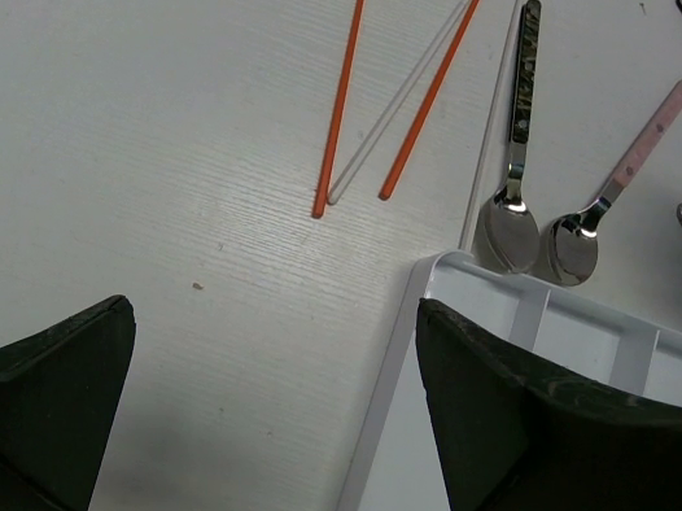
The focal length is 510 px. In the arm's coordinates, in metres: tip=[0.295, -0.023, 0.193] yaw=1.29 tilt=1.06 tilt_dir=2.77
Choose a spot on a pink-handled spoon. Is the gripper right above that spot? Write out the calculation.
Pink-handled spoon: at (573, 234)
Where the gripper would land: (237, 323)
Offset right in the picture ≈ 0.229 m
Offset up in the picture ≈ 0.062 m
Picture right, in the arm's axes = (cos(yaw), sin(yaw)) = (cos(1.29), sin(1.29)) = (0.277, 0.961)
Picture up, in the arm's axes = (-sin(yaw), cos(yaw)) = (-0.961, 0.277)
Move = offset right · picture right + offset up · picture up = 0.229 · (0.277, 0.961) + 0.062 · (-0.961, 0.277) = (0.004, 0.237) m
Target = tip + move = (0.295, -0.023) + (0.004, 0.237) = (0.299, 0.214) m
Length of the move = √(0.004² + 0.237²) = 0.237 m
Lined up (within 0.02 m)? 0.237 ≥ 0.02, so no
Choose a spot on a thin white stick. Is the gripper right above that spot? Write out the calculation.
Thin white stick: at (374, 135)
Where the gripper would land: (237, 323)
Offset right in the picture ≈ 0.091 m
Offset up in the picture ≈ 0.130 m
Picture right, in the arm's axes = (cos(yaw), sin(yaw)) = (cos(1.29), sin(1.29)) = (0.277, 0.961)
Picture up, in the arm's axes = (-sin(yaw), cos(yaw)) = (-0.961, 0.277)
Move = offset right · picture right + offset up · picture up = 0.091 · (0.277, 0.961) + 0.130 · (-0.961, 0.277) = (-0.100, 0.123) m
Target = tip + move = (0.295, -0.023) + (-0.100, 0.123) = (0.195, 0.100) m
Length of the move = √((-0.100)² + 0.123²) = 0.159 m
Lined up (within 0.02 m)? 0.159 ≥ 0.02, so no
